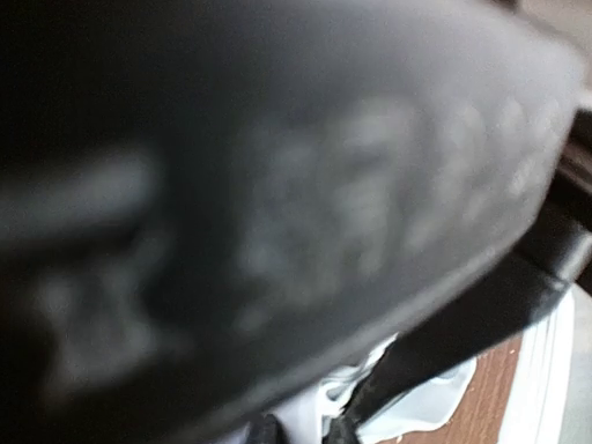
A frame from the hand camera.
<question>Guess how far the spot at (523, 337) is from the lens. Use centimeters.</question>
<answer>That's 26.9 cm.</answer>
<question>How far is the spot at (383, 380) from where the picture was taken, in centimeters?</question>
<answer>The depth is 8.6 cm.</answer>
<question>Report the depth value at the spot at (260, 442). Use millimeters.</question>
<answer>72 mm.</answer>
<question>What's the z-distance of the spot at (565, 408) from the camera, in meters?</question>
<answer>The camera is 0.310 m from the spot at (565, 408).</answer>
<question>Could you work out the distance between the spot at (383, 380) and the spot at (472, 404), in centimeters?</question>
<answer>About 14.9 cm apart.</answer>
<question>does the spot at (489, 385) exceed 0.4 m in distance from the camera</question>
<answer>No.</answer>
